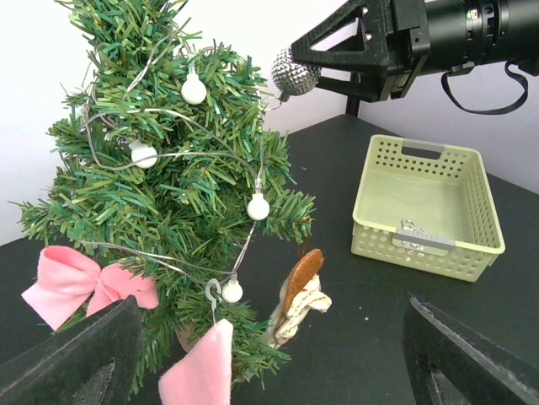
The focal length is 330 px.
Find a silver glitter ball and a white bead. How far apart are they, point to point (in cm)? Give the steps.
Silver glitter ball: pixel (292, 78), depth ≈ 28.7 cm
White bead: pixel (258, 207), depth ≈ 22.5 cm
Difference across the image ≈ 11.5 cm
Depth difference = 28.7 − 22.5 = 6.2 cm
Straight-line distance = √(difference across the image² + depth difference²) = √(11.5² + 6.2²) = 13.1 cm
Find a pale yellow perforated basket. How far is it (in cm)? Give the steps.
Pixel: (425, 217)
Edges: (359, 189), (498, 221)
Apparent size = √((498 − 359)² + (221 − 189)²) = 143 px
Physical size ≈ 25.4 cm
Depth = focal length × physical size / apparent size = 330 × 25.4 / 143 = 58.6 cm
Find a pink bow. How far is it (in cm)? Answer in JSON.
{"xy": [70, 276], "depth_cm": 26.1}
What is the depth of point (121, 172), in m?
0.194
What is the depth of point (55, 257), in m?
0.255
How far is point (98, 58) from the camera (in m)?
0.193
